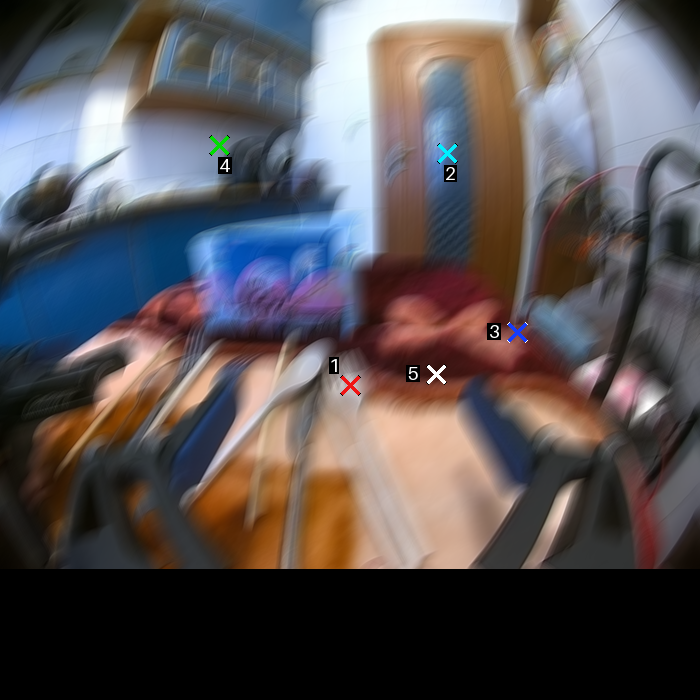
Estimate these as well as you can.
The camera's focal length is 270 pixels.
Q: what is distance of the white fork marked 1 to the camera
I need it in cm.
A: It's roughly 19 centimetres from the lens.
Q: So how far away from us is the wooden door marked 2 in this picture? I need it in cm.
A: The depth is 124 centimetres.
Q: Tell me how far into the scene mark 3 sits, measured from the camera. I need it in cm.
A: It's 28 centimetres away.
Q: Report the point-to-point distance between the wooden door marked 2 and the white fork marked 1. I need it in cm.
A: Estimated: 146 centimetres.
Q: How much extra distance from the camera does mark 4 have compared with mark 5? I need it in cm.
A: Something like 103 centimetres.
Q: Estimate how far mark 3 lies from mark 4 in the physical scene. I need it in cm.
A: About 167 centimetres apart.
